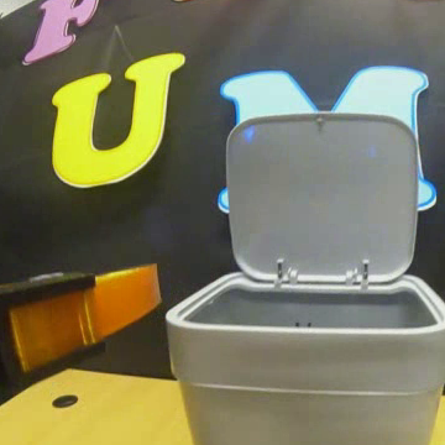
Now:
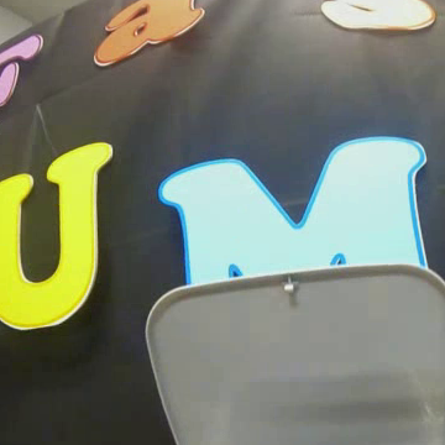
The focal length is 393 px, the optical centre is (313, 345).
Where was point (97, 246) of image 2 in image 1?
[163, 124]
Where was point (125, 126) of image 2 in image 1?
[194, 44]
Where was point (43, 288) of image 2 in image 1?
[110, 154]
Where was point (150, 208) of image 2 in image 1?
[210, 101]
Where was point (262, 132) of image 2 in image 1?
[304, 56]
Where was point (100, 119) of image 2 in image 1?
[175, 37]
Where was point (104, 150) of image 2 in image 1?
[178, 58]
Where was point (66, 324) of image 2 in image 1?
[126, 181]
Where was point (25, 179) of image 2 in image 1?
[103, 77]
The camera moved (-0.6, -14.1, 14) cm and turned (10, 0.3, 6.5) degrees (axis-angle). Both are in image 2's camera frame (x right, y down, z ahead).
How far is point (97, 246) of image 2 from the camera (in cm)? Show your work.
Same point in image 1: (163, 124)
Lens distortion: too large to triangulate
Depth by eye ≈ 46.6 cm
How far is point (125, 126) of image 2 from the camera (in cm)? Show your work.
Same point in image 1: (194, 44)
Lens distortion: too large to triangulate
Depth by eye ≈ 43.8 cm
